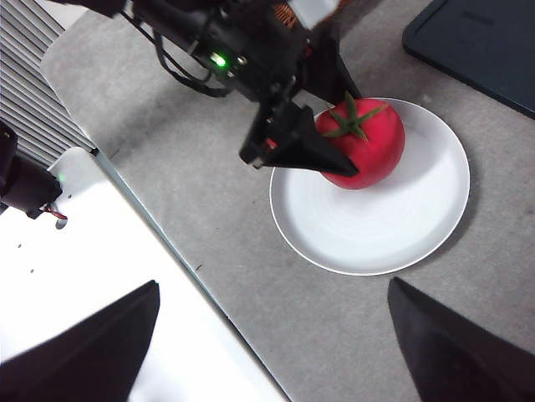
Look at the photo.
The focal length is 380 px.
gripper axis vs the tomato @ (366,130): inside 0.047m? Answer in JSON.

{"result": false}

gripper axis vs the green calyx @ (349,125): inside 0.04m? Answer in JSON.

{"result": false}

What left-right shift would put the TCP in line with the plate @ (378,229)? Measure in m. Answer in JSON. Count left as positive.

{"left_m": -0.10}

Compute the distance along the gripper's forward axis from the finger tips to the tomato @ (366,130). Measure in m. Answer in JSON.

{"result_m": 0.21}

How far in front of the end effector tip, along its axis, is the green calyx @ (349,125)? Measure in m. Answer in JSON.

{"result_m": 0.21}

